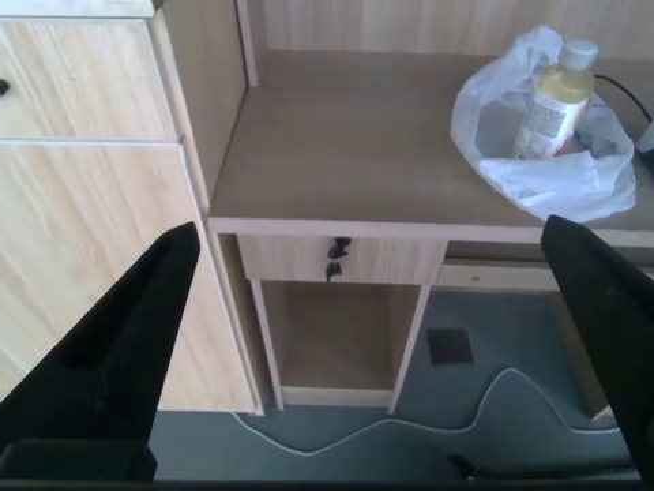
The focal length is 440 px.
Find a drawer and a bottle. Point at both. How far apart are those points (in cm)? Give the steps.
Drawer: at (76, 66), depth ≈ 42.1 cm
Bottle: at (564, 89), depth ≈ 53.2 cm
Difference across the image ≈ 52.8 cm
Depth difference = 53.2 - 42.1 = 11.1 cm
Straight-line distance = sqrt(difference across the image^2 + depth difference^2) = sqrt(52.8^2 + 11.1^2) = 54.0 cm
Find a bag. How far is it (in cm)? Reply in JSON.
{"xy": [577, 186], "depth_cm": 52.7}
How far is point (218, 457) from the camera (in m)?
1.02
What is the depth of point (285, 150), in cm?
65.5
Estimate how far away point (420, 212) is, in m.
0.58
